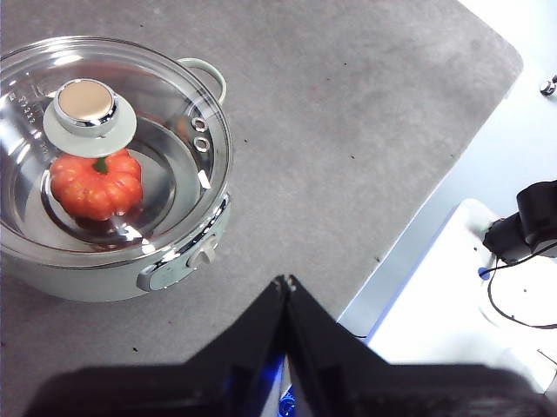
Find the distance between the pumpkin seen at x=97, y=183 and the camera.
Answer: That's 37.4 cm.
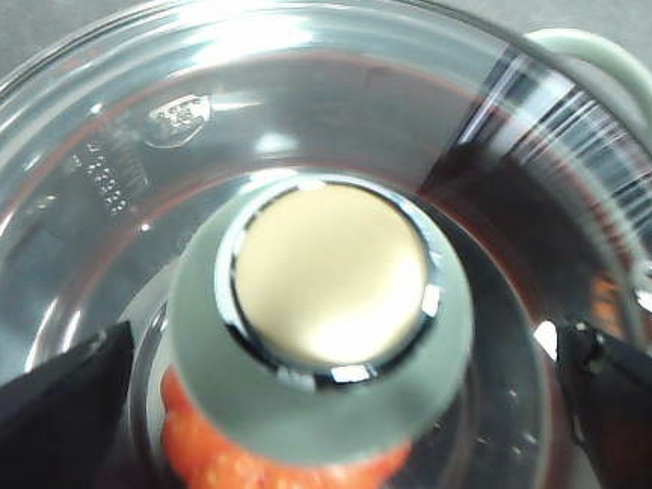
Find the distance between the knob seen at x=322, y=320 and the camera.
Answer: That's 14.0 cm.
